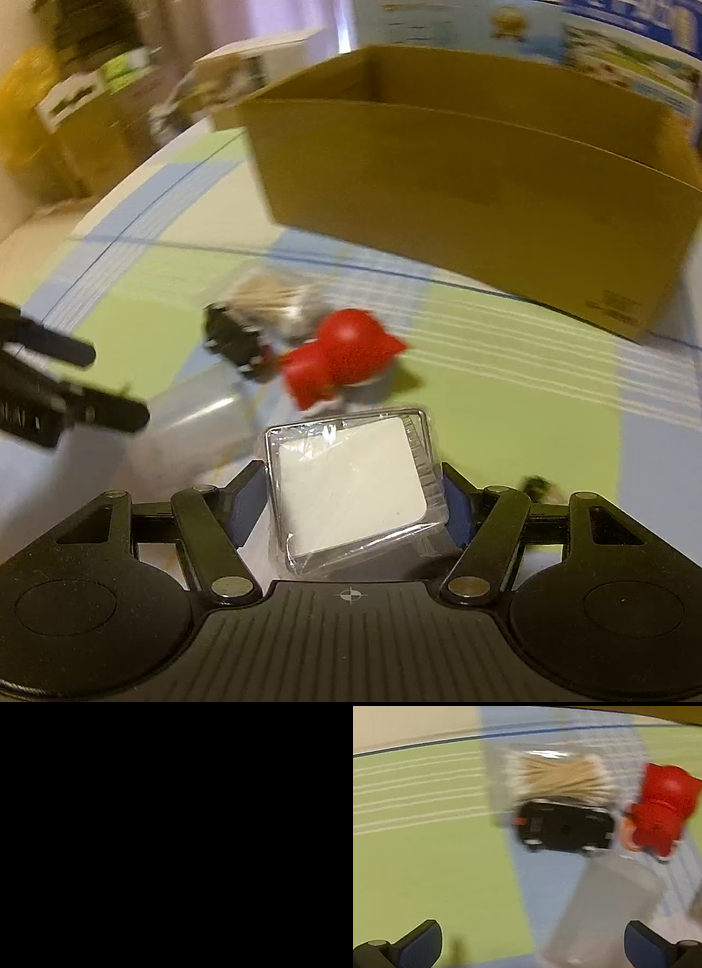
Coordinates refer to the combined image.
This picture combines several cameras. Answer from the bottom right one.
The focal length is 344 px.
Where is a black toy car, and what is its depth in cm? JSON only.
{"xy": [566, 825], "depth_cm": 21.8}
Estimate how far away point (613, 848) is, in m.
0.24
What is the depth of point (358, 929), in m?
0.18
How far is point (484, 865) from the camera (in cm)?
21.8
